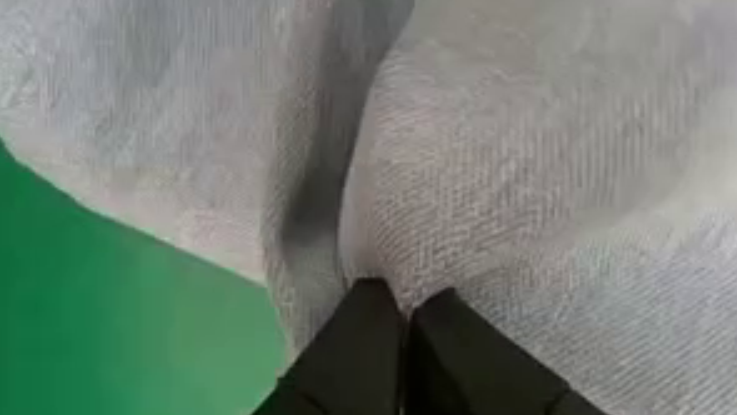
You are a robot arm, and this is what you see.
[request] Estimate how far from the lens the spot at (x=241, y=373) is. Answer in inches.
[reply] The depth is 8.1 in.
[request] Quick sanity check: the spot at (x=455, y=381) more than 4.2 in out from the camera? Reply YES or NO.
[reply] NO
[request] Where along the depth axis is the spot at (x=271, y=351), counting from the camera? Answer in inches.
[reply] Close to 8.1 in.
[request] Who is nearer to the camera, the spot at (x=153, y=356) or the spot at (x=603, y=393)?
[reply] the spot at (x=603, y=393)
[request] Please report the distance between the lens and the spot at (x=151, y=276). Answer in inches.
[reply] 8.2 in from the camera.
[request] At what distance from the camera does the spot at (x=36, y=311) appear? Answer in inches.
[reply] Its depth is about 8.4 in.
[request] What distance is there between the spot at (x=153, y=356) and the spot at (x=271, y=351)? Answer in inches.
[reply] I'd say 1.3 in.
